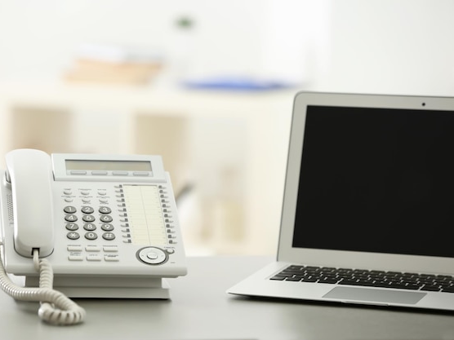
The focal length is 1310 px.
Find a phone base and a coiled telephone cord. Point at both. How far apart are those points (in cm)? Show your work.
Phone base: at (108, 287), depth ≈ 146.8 cm
Coiled telephone cord: at (42, 293), depth ≈ 138.3 cm
Difference in the image plane ≈ 6.4 cm
Depth difference = 146.8 - 138.3 = 8.5 cm
Distance = √(difference in the image plane² + depth difference²) = √(6.4² + 8.5²) = 10.6 cm
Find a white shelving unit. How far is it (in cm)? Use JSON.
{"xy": [171, 141], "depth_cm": 399.8}
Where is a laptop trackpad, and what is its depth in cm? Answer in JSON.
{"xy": [375, 295], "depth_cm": 149.0}
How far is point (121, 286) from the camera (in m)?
1.470
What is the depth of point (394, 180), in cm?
164.5
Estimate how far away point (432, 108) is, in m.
1.635
